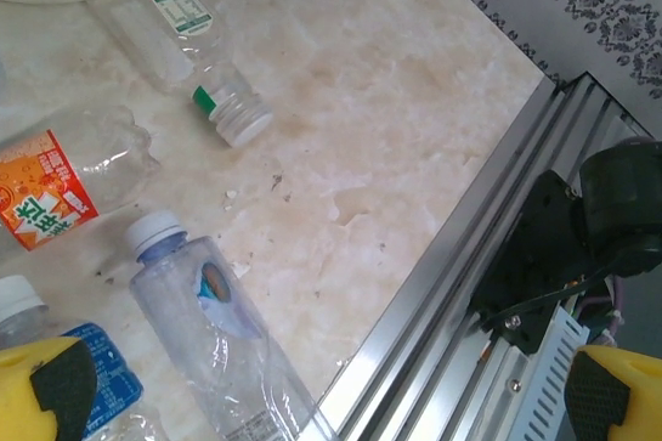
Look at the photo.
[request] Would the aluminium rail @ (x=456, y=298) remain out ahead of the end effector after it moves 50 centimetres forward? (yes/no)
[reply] No
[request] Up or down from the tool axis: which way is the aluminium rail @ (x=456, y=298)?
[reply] Down
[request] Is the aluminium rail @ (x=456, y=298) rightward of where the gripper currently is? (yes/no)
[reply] Yes
